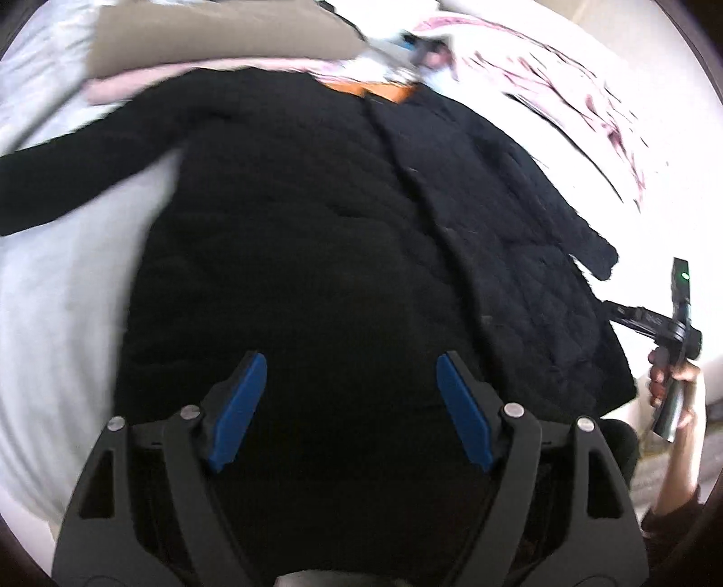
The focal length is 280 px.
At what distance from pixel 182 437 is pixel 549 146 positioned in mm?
803

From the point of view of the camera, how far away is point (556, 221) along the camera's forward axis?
1.171ft

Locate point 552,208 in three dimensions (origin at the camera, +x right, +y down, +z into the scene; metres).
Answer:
(0.330, -0.142, 0.360)

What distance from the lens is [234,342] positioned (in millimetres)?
153

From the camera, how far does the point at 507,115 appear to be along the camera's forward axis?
0.480 metres

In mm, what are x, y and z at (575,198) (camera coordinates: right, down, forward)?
(616, -263, 557)

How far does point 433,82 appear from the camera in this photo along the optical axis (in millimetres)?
485

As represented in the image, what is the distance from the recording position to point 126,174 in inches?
7.38

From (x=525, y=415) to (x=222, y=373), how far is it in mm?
148

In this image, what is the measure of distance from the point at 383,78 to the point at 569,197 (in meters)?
0.583

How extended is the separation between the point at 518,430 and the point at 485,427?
10 mm

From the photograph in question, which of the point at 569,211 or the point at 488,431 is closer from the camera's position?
the point at 488,431

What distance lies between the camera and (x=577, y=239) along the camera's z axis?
1.166 feet

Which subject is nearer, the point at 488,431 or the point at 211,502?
the point at 211,502

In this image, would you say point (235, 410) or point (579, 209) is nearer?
point (235, 410)

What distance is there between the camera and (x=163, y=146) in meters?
0.219

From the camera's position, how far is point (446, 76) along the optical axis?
45.7 cm
